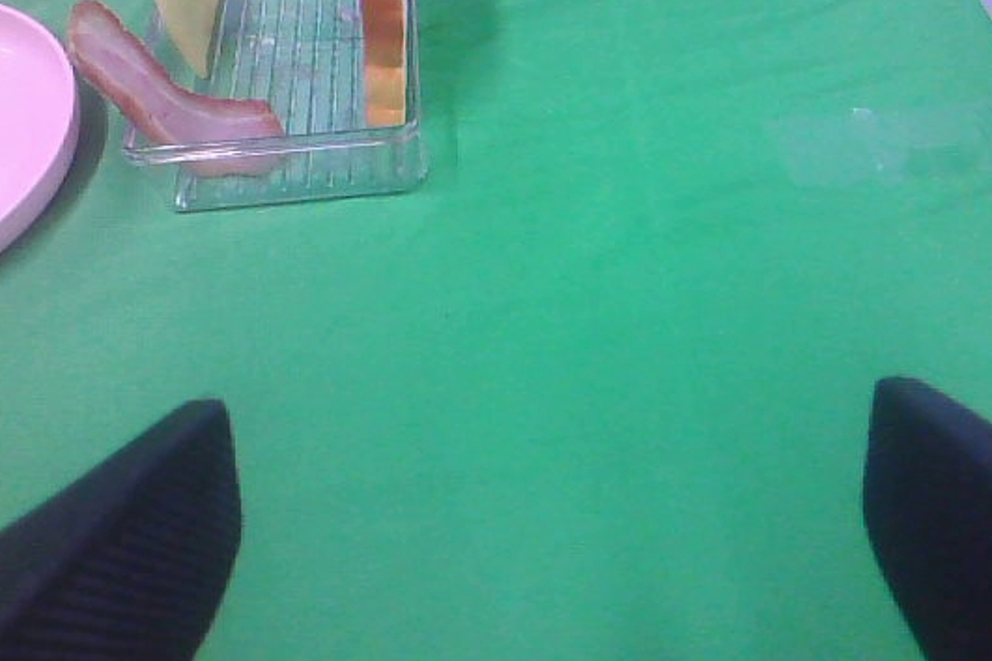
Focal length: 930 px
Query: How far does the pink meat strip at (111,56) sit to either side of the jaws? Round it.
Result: 18 centimeters left
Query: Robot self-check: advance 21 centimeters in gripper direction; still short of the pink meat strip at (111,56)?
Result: Yep
